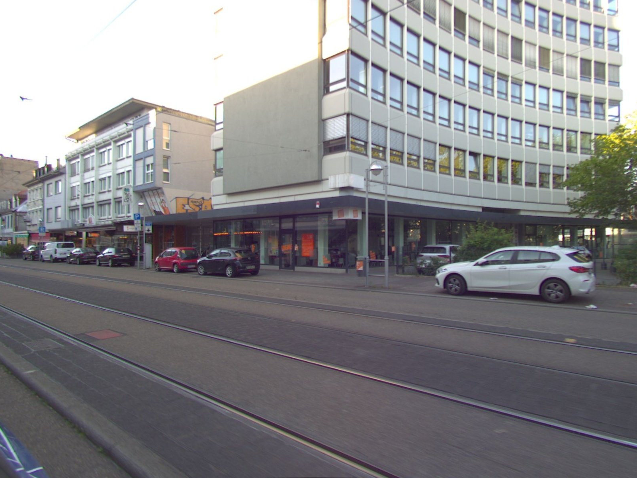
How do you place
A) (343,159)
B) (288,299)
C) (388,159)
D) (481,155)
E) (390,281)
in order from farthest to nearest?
(481,155), (388,159), (343,159), (390,281), (288,299)

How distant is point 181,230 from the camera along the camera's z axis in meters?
35.2

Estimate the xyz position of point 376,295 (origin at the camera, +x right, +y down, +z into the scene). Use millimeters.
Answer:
(1834, 1738, 12516)

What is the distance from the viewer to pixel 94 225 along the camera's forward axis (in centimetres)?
3936

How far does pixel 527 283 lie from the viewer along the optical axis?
10.8 meters

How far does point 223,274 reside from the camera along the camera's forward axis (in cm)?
2031

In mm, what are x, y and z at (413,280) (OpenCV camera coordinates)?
(4006, 1701, 16806)

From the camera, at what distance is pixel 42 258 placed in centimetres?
4004

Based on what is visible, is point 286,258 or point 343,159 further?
point 286,258

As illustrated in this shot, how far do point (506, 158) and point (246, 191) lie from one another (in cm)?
2040

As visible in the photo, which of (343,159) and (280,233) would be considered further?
(280,233)

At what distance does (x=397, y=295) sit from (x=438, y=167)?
16.0 m

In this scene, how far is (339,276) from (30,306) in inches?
514

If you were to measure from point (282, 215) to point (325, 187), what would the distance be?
3098 mm

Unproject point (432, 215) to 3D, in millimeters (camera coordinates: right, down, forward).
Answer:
(6606, -1326, 23040)

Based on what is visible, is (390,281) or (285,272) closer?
(390,281)

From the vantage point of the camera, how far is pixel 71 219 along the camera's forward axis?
48479 mm

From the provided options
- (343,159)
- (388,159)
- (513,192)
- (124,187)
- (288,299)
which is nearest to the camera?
(288,299)

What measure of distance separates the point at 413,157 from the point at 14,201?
72.9 m

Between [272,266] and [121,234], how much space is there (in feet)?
69.1

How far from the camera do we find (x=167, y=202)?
3422 cm

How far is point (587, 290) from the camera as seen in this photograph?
33.0 ft

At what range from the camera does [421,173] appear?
2517cm
